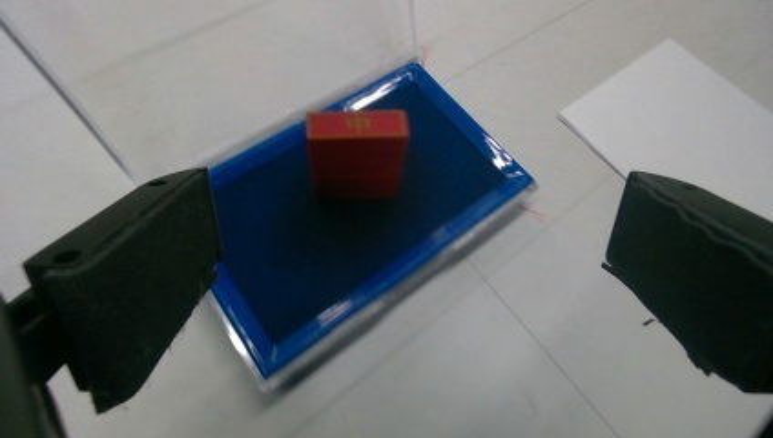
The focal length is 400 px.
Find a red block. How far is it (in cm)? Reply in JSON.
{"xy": [358, 141], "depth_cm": 13.0}
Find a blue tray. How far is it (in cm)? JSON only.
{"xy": [319, 256], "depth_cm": 15.1}
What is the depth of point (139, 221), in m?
0.064
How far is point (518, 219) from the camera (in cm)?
18.0
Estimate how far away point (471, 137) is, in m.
0.179
